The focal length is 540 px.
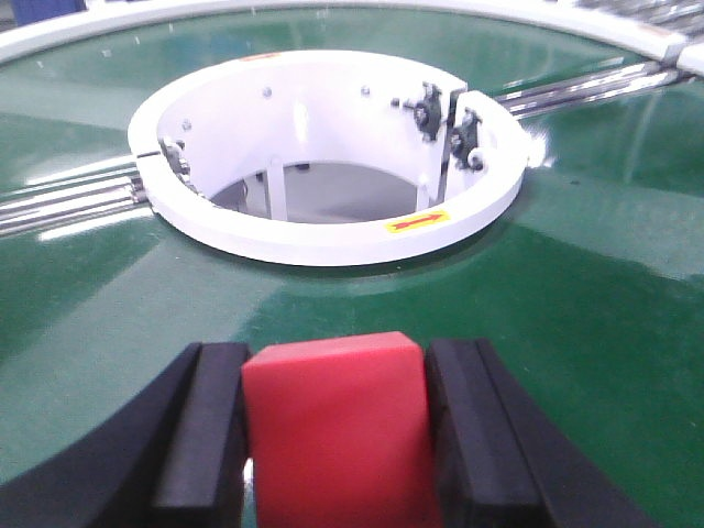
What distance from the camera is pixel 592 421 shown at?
1.530 feet

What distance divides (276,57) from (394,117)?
0.266 meters

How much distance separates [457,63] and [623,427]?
88.6 centimetres

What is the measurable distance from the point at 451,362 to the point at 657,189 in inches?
30.57

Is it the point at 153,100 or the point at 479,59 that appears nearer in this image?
the point at 153,100

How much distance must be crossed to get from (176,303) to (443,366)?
20.71 inches

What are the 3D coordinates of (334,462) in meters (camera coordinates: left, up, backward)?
(0.001, -0.045, -0.111)

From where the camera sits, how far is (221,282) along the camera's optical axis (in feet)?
2.025

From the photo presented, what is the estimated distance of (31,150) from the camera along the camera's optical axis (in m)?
0.884

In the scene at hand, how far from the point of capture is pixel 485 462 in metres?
0.084

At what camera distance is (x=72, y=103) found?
3.375 ft

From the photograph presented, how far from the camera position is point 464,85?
0.957m

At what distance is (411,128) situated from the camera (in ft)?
3.432

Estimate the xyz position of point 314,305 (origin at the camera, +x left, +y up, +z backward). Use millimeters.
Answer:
(27, -69, -585)

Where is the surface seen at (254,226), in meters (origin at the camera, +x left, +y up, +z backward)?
(0.099, 0.017, -0.631)

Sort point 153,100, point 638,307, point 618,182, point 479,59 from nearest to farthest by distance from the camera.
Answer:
point 638,307, point 618,182, point 153,100, point 479,59

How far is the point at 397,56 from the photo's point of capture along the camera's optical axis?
1.205 metres

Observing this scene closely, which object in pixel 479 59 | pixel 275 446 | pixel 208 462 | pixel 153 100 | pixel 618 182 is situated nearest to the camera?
pixel 208 462

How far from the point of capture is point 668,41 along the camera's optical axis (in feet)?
3.723

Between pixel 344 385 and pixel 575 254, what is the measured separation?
60.6 centimetres

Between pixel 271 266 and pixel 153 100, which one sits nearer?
pixel 271 266

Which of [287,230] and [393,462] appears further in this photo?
[287,230]

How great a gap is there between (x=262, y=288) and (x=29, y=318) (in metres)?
0.244
